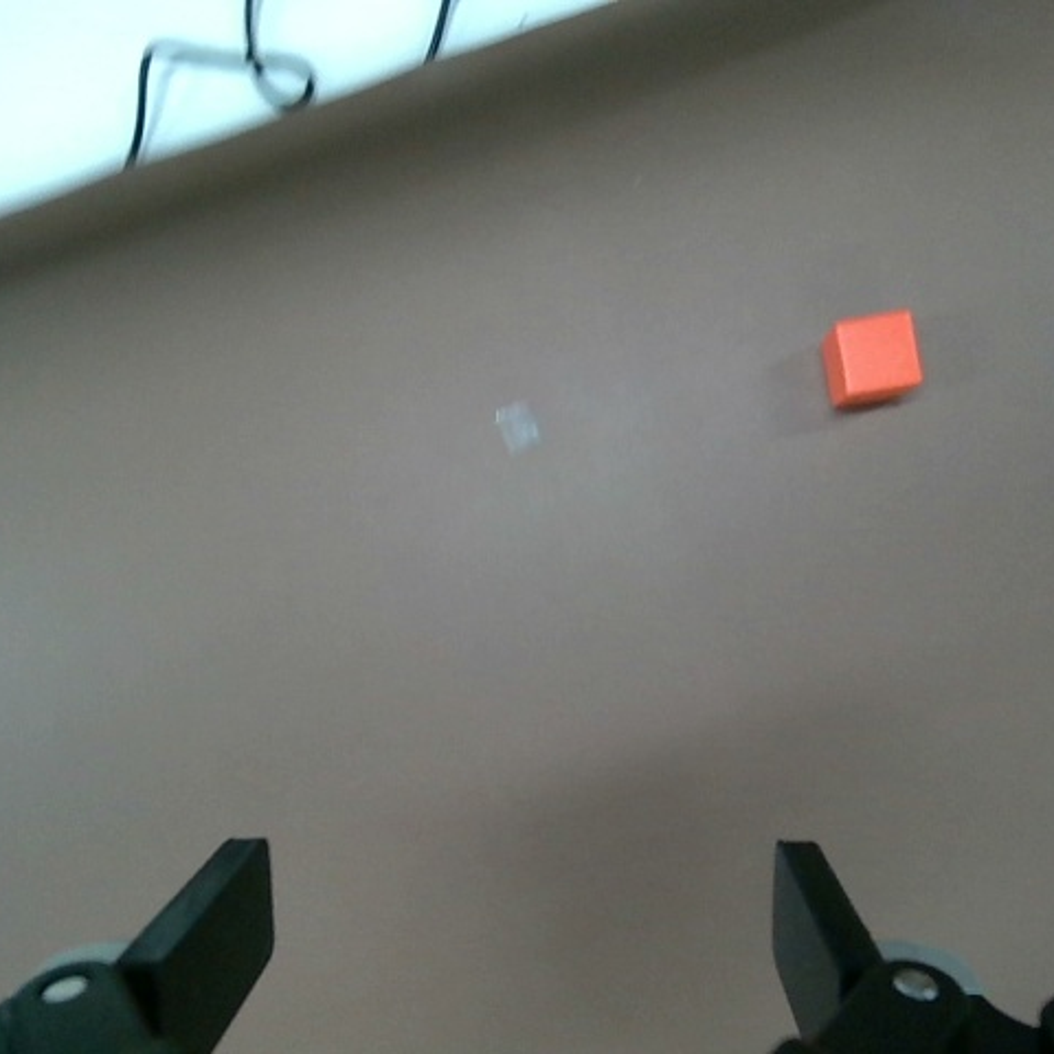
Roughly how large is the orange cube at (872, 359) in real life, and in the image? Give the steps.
Real size ≈ 5.6 cm
Edges: (827, 367), (916, 352)
Size in the image = √((916 - 827)² + (367 - 352)²) = 90 px
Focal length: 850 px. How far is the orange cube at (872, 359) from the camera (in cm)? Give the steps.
Distance from the camera = focal length · real size / size in the image = 850 · 5.6 / 90 = 52.9 cm
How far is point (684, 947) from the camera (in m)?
0.601
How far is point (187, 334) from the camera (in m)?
0.632
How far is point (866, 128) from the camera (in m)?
0.598
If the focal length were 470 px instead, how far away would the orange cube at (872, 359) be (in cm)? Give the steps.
Distance from the camera = focal length · real size / size in the image = 470 · 5.6 / 90 = 29.2 cm
